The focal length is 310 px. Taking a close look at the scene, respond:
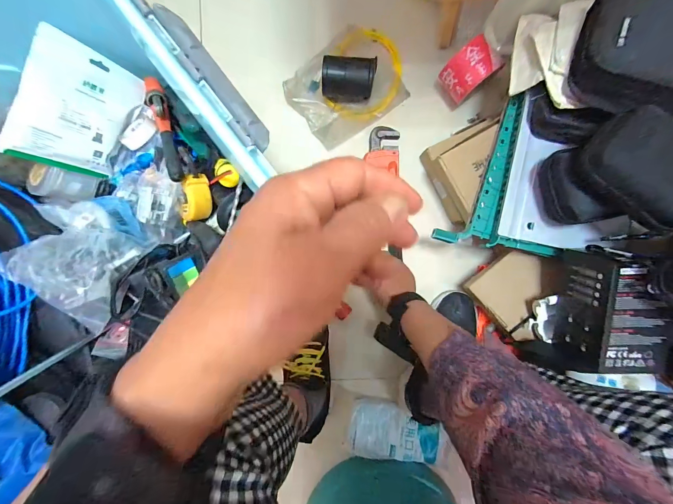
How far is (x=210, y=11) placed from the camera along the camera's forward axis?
70.9cm

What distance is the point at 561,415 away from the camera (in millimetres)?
231

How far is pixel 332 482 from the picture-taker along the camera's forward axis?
0.583 m

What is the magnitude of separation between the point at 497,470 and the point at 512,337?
1.133ft

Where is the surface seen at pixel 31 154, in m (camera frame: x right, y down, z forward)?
(-0.396, -0.127, 0.403)

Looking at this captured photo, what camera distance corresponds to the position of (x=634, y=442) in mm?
228

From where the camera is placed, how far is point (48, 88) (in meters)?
0.380

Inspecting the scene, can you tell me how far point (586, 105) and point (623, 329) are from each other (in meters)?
0.281

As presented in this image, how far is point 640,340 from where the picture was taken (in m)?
0.380

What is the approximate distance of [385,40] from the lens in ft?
1.941

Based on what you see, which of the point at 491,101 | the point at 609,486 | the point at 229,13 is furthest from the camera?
the point at 229,13

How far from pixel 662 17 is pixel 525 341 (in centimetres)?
44.7

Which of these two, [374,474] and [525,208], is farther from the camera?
[374,474]

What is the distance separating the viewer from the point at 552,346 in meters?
0.466

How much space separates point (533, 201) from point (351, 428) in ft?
1.610

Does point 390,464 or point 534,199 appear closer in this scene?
point 534,199

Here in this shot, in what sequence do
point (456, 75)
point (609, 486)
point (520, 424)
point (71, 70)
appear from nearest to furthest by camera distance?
point (609, 486) → point (520, 424) → point (71, 70) → point (456, 75)

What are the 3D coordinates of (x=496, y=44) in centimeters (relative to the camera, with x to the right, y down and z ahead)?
(28.5, -37.0, 55.3)

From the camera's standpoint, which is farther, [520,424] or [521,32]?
[521,32]

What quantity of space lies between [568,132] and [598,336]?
265mm

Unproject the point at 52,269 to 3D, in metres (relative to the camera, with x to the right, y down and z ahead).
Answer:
(-0.338, 0.020, 0.369)

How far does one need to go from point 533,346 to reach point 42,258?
0.695 m

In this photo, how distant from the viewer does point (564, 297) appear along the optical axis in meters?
0.443
